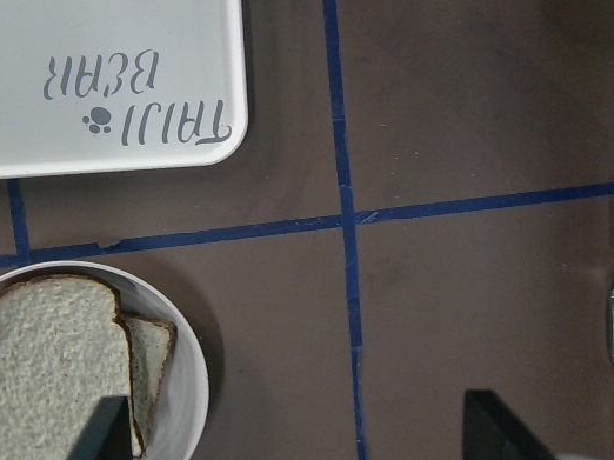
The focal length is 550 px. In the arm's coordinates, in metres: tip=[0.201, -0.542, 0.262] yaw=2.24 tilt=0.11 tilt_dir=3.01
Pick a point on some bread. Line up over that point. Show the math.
Bread: at (55, 342)
Going straight down, the gripper lands at: (243, 269)
Gap right in the image ≈ -0.134 m
Gap up in the image ≈ -0.043 m
Image right, in the arm's axes = (cos(yaw), sin(yaw)) = (cos(2.24), sin(2.24)) = (-0.620, 0.784)
Image up, in the arm's axes = (-sin(yaw), cos(yaw)) = (-0.784, -0.620)
Move = gap right × image right + gap up × image up = -0.134 × (-0.620, 0.784) + (-0.043) × (-0.784, -0.620) = (0.117, -0.078) m
Target = tip + move = (0.201, -0.542) + (0.117, -0.078) = (0.318, -0.620) m
Distance to move = √(0.117² + (-0.078)²) = 0.141 m
Already lined up (within 0.02 m)? 0.141 ≥ 0.02, so no
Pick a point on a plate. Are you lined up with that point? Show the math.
Plate: at (184, 400)
Going straight down, the gripper lands at: (243, 269)
Gap right in the image ≈ -0.047 m
Gap up in the image ≈ -0.100 m
Image right, in the arm's axes = (cos(yaw), sin(yaw)) = (cos(2.24), sin(2.24)) = (-0.620, 0.784)
Image up, in the arm's axes = (-sin(yaw), cos(yaw)) = (-0.784, -0.620)
Move = gap right × image right + gap up × image up = -0.047 × (-0.620, 0.784) + (-0.100) × (-0.784, -0.620) = (0.108, 0.025) m
Target = tip + move = (0.201, -0.542) + (0.108, 0.025) = (0.309, -0.517) m
Distance to move = √(0.108² + 0.025²) = 0.111 m
Lined up (within 0.02 m)? 0.111 ≥ 0.02, so no
